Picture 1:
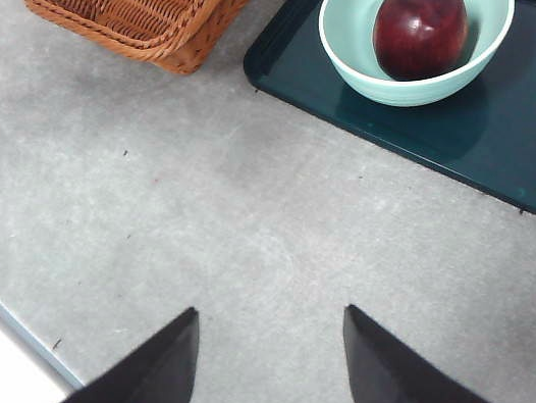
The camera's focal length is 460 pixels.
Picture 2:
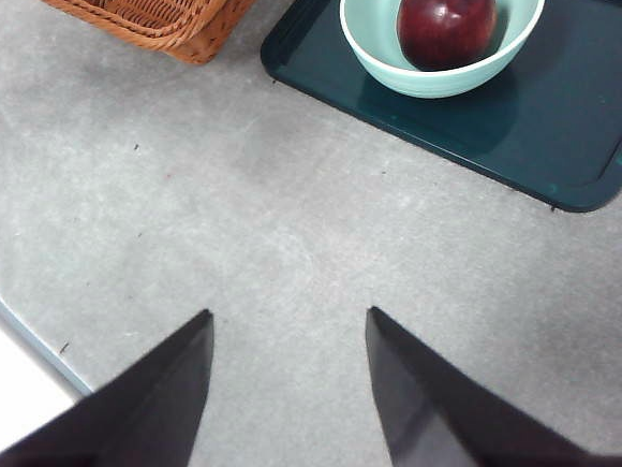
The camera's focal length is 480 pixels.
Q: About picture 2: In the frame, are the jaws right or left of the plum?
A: left
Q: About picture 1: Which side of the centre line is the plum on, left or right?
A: right
